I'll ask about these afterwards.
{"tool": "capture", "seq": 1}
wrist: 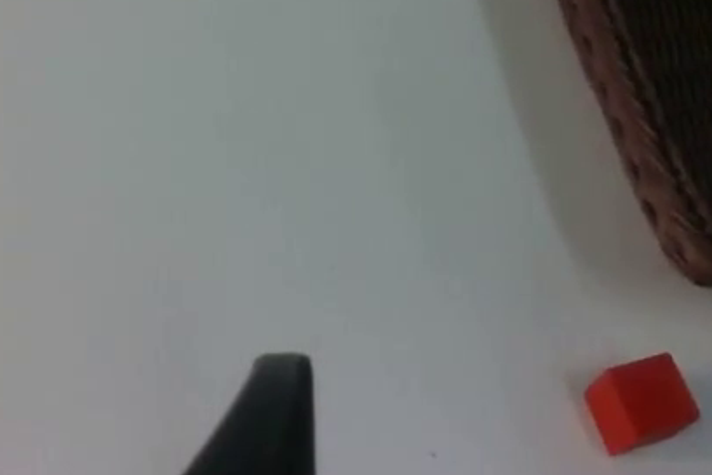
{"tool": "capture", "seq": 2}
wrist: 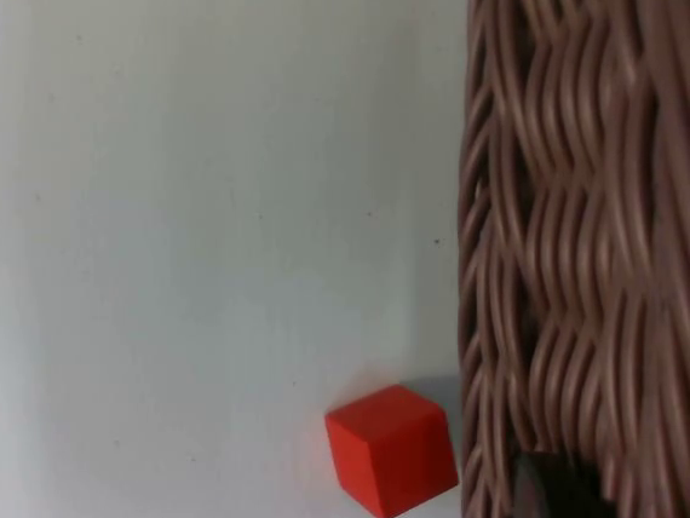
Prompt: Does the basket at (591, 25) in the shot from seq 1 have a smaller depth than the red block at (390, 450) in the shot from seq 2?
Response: No

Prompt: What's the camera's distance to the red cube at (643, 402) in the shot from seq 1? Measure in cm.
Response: Approx. 42.2 centimeters

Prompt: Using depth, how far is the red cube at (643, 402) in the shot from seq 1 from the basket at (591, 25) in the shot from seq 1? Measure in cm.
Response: Approx. 18.6 centimeters

